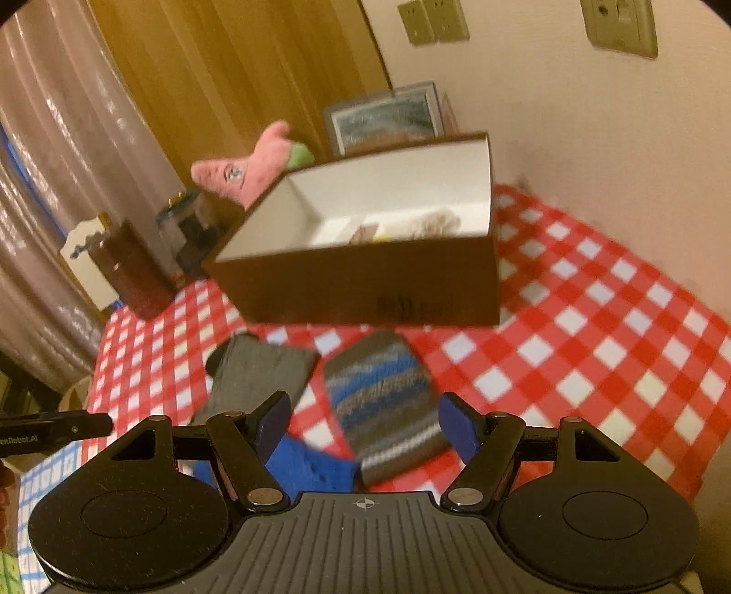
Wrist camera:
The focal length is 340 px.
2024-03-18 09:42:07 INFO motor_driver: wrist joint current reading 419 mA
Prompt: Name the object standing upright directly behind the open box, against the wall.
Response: It is a picture frame.

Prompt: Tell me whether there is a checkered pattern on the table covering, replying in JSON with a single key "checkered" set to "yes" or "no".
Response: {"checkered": "yes"}

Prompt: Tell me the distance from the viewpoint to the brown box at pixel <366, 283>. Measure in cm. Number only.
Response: 33.1

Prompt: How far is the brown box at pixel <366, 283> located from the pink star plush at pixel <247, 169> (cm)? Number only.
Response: 39.5

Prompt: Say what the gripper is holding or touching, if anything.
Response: The gripper isn't holding anything.

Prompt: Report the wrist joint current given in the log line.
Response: 419 mA

